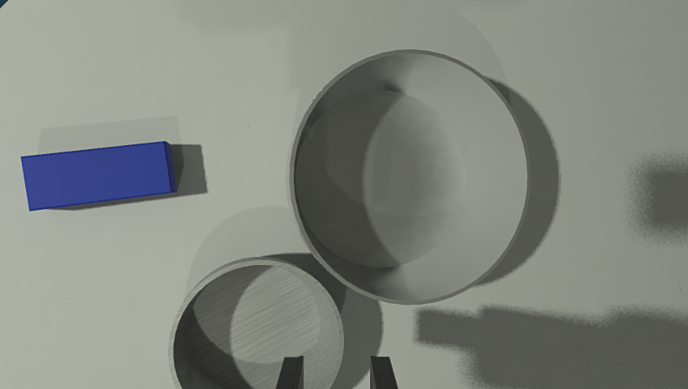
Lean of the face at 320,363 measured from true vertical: 9°
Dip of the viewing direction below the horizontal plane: 77°
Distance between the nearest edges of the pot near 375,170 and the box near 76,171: 0.046 m
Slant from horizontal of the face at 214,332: 0°
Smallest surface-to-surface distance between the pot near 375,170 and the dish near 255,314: 0.006 m
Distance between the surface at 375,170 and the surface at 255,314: 0.088 m
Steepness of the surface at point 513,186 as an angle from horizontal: 88°
